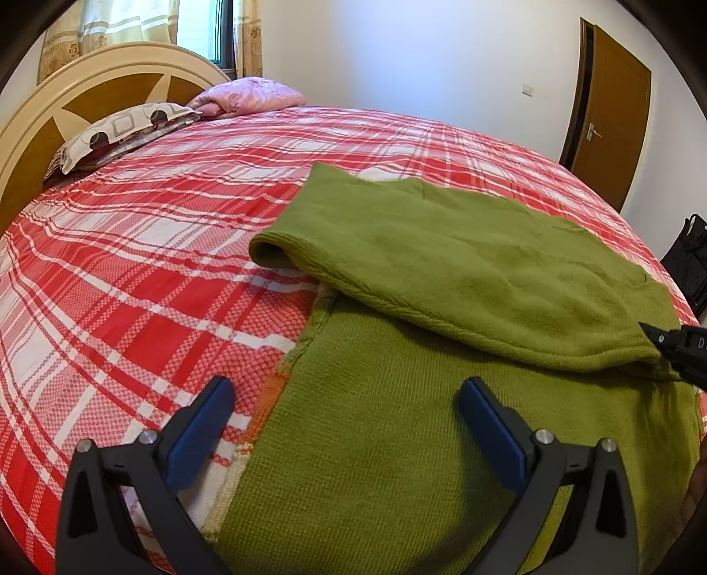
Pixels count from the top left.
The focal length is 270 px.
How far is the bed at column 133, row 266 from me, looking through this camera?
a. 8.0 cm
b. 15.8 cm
b
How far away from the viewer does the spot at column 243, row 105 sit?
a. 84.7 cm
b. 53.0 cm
a
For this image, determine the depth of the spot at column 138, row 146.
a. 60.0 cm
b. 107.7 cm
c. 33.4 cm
a
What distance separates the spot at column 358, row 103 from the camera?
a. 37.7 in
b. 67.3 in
b
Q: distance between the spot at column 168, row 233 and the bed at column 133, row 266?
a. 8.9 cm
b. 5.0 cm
b
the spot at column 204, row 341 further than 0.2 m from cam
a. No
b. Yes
a
